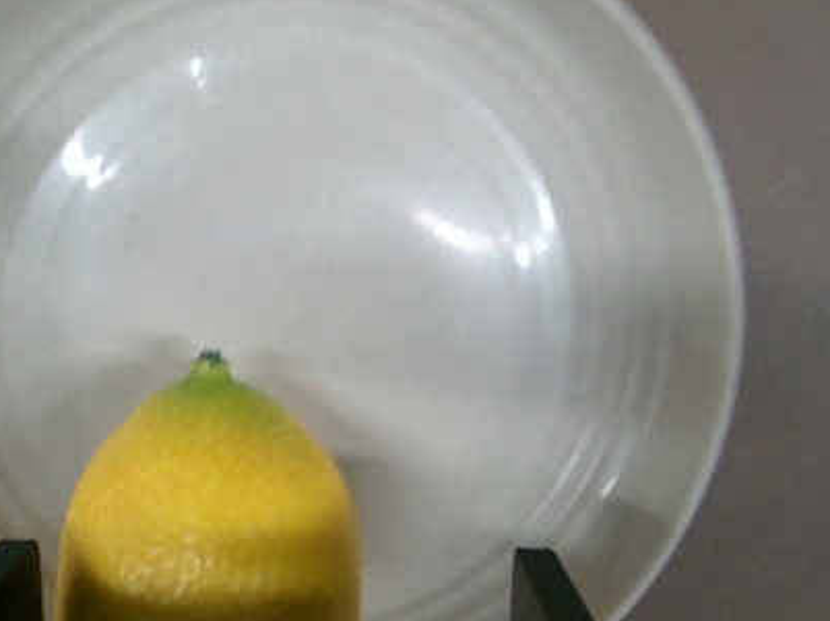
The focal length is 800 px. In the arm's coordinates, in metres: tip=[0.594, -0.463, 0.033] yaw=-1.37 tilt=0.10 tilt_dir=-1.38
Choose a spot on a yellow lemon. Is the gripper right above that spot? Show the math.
Yellow lemon: pixel (209, 572)
Where the gripper would land: (278, 585)
Error right in the image ≈ -0.013 m
Error up in the image ≈ 0.014 m
Image right, in the arm's axes = (cos(yaw), sin(yaw)) = (cos(-1.37), sin(-1.37)) = (0.199, -0.980)
Image up, in the arm's axes = (-sin(yaw), cos(yaw)) = (0.980, 0.199)
Move = error right × image right + error up × image up = -0.013 × (0.199, -0.980) + 0.014 × (0.980, 0.199) = (0.011, 0.016) m
Target = tip + move = (0.594, -0.463) + (0.011, 0.016) = (0.605, -0.447) m
Distance to move = √(0.011² + 0.016²) = 0.019 m
Lined up (within 0.02 m)? 0.019 < 0.02, so yes
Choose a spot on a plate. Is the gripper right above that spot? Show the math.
Plate: pixel (345, 149)
Where the gripper would land: (278, 585)
Error right in the image ≈ 0.018 m
Error up in the image ≈ 0.090 m
Image right, in the arm's axes = (cos(yaw), sin(yaw)) = (cos(-1.37), sin(-1.37)) = (0.199, -0.980)
Image up, in the arm's axes = (-sin(yaw), cos(yaw)) = (0.980, 0.199)
Move = error right × image right + error up × image up = 0.018 × (0.199, -0.980) + 0.090 × (0.980, 0.199) = (0.092, 0.000) m
Target = tip + move = (0.594, -0.463) + (0.092, 0.000) = (0.686, -0.463) m
Distance to move = √(0.092² + 0.000²) = 0.092 m
Lined up (within 0.02 m)? 0.092 ≥ 0.02, so no
